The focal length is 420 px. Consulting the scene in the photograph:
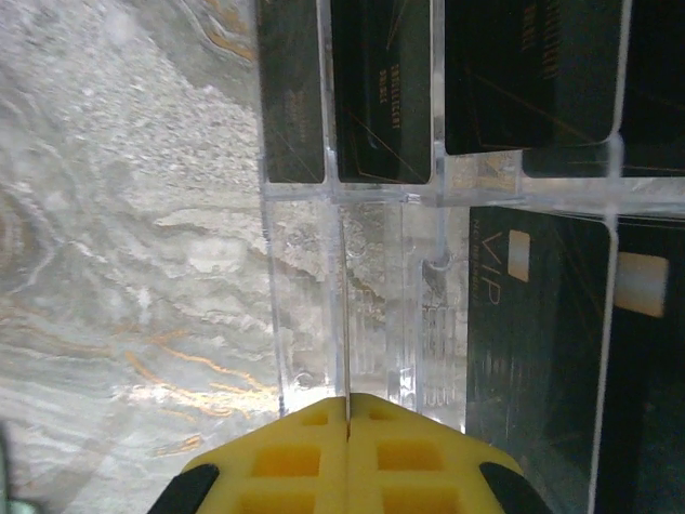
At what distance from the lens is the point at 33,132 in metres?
0.166

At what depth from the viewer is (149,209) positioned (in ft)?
0.560

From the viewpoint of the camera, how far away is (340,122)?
12.0cm

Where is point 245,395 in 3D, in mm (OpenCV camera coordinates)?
(-43, 61, 186)

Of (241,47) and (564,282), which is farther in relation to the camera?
(241,47)

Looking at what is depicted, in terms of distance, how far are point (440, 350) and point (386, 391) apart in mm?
30

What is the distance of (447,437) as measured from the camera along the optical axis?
0.233 feet

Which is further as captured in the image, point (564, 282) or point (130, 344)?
point (130, 344)

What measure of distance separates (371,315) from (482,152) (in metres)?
0.093

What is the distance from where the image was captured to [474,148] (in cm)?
10.1

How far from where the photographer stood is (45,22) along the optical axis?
0.158 meters

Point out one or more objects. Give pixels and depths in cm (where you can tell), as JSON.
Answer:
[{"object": "dark credit card", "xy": [537, 355]}, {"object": "clear divider", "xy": [438, 94]}, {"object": "pale chip square", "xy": [517, 258], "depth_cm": 9.8}]

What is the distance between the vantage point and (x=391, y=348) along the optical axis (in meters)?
0.178

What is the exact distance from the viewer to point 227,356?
18.2 cm

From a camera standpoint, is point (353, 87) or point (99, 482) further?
point (99, 482)

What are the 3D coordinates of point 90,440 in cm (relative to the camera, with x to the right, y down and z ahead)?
(-11.7, 8.5, 19.4)

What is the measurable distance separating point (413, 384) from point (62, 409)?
15.9 centimetres

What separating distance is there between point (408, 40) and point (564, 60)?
0.038 metres
